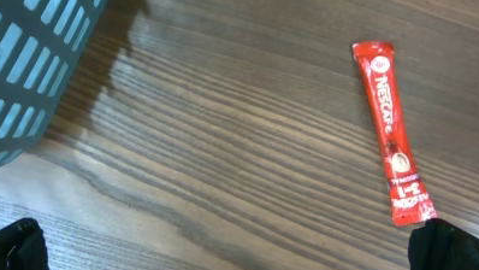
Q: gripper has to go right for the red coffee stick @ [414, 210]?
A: yes
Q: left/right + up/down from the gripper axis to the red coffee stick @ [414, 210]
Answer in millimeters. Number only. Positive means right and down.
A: (146, 146)
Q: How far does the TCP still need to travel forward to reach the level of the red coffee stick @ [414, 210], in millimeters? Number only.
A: 174
